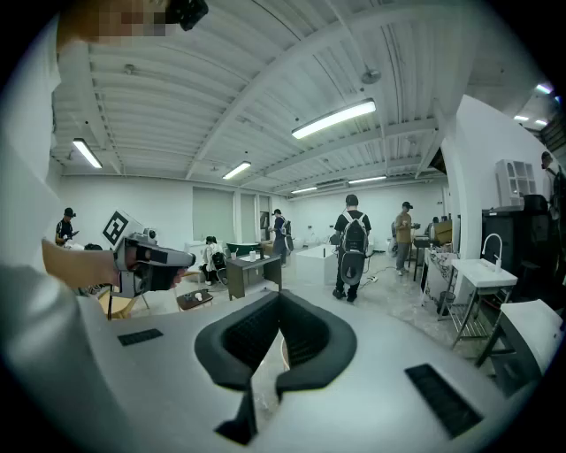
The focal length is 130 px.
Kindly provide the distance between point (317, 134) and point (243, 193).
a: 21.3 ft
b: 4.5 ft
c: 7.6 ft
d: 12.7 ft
d

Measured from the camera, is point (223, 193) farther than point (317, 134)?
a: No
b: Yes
b

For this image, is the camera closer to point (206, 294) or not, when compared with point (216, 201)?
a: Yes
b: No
a

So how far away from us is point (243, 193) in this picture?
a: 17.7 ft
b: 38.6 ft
a

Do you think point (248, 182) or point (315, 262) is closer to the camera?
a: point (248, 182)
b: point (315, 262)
b

